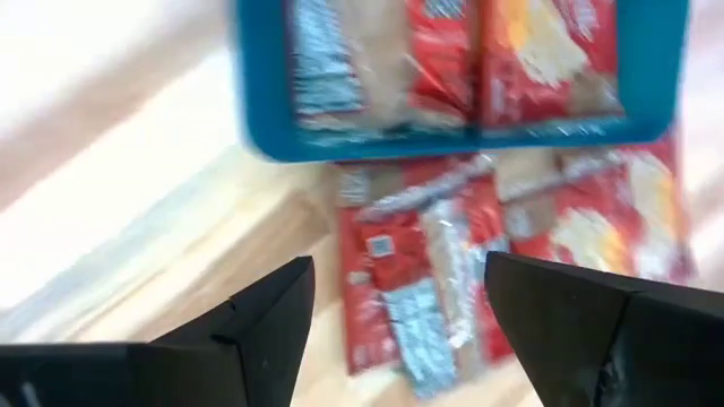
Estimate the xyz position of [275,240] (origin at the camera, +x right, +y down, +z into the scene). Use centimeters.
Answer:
(-5.7, 2.1, 23.4)

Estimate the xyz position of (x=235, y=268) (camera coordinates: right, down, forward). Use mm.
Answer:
(-81, 39, 229)

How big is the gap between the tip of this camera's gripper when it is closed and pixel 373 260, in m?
0.137

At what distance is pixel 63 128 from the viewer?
0.192m

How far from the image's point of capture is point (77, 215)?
0.656ft

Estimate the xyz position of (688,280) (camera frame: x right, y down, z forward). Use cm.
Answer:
(31.3, 7.2, 35.1)

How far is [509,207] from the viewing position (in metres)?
0.284

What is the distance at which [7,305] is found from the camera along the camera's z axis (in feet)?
0.645

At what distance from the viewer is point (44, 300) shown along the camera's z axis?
0.660ft

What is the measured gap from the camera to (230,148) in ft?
0.714

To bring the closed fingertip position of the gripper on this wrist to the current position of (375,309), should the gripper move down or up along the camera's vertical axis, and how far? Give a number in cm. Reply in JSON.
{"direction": "down", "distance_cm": 5.1}

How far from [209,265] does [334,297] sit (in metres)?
0.083

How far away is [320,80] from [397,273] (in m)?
0.133

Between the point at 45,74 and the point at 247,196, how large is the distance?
117 mm

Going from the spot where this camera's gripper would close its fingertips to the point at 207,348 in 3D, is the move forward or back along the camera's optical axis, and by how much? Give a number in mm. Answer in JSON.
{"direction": "back", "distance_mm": 51}

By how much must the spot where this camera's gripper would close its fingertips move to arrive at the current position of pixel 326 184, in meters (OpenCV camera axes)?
(-0.035, -0.034, 0.130)

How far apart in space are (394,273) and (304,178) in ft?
0.286

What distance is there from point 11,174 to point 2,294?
65 mm

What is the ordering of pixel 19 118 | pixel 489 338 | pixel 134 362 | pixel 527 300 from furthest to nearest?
pixel 489 338, pixel 19 118, pixel 527 300, pixel 134 362

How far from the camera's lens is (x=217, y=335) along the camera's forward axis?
0.063 metres

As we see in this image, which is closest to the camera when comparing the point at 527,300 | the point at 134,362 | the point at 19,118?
the point at 134,362

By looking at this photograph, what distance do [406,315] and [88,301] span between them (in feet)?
0.641

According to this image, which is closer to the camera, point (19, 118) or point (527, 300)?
point (527, 300)

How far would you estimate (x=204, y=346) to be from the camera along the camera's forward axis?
2.34 inches

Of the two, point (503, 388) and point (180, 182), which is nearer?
point (180, 182)

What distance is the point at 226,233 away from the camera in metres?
0.225

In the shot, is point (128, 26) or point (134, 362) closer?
point (134, 362)
